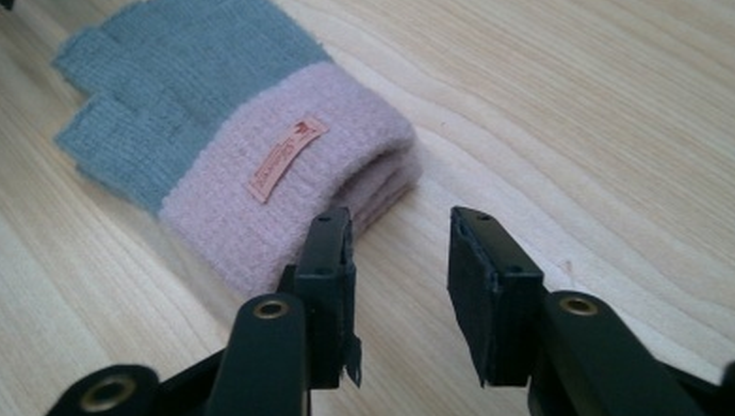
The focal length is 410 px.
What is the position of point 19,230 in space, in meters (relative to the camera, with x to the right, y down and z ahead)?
(-0.144, 0.009, 0.167)

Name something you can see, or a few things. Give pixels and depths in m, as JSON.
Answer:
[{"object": "small tan label", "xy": [287, 159], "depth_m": 0.128}]

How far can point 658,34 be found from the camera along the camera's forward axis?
19.2cm

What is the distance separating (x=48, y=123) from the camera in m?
0.187

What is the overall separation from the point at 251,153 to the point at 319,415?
3.57 inches

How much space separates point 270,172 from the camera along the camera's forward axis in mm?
129

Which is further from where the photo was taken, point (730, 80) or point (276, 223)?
point (730, 80)

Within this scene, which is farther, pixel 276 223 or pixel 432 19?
pixel 432 19

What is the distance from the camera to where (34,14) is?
21.4 centimetres

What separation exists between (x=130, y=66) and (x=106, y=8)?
0.070 m

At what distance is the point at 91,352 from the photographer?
14.8 centimetres

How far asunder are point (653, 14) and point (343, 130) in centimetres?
17.4

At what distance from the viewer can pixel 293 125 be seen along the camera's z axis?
13.3 centimetres

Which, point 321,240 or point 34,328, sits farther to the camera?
point 34,328

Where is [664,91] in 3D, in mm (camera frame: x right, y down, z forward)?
(131, -52, 180)

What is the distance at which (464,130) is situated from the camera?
0.177 m

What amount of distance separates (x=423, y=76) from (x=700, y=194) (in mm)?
123

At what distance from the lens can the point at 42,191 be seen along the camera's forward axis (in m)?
0.174
